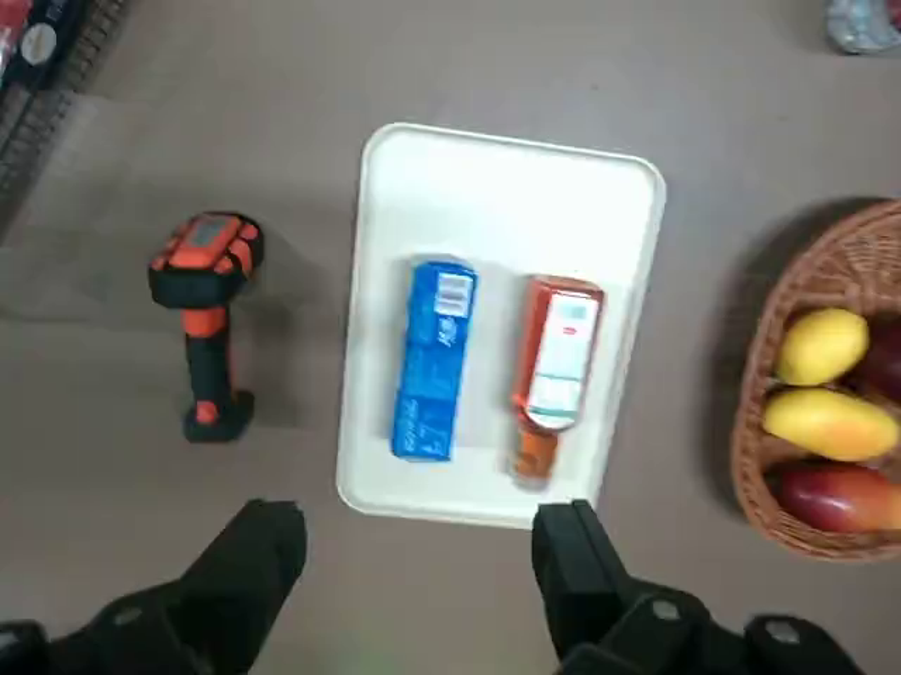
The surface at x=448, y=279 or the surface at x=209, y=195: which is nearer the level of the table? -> The surface at x=209, y=195.
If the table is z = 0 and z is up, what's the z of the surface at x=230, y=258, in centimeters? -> 7.0 cm.
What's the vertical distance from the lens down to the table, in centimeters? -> 50.0 cm.
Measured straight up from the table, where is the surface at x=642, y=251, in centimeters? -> 0.0 cm.
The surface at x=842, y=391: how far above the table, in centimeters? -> 2.4 cm.
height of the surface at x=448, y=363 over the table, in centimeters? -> 5.6 cm.
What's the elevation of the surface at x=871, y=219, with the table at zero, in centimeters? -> 6.4 cm.
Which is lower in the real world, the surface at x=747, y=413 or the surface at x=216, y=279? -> The surface at x=747, y=413.
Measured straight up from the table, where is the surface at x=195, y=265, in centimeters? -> 9.0 cm.
